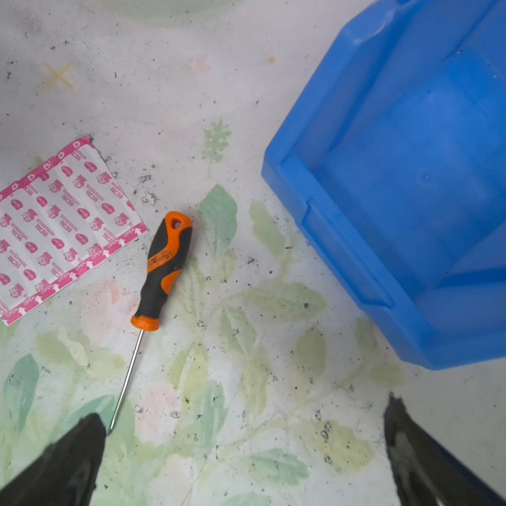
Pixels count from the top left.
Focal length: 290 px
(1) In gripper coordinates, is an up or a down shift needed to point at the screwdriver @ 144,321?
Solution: Down
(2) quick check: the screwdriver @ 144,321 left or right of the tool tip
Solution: Left
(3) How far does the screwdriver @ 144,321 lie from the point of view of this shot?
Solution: 19.5 cm
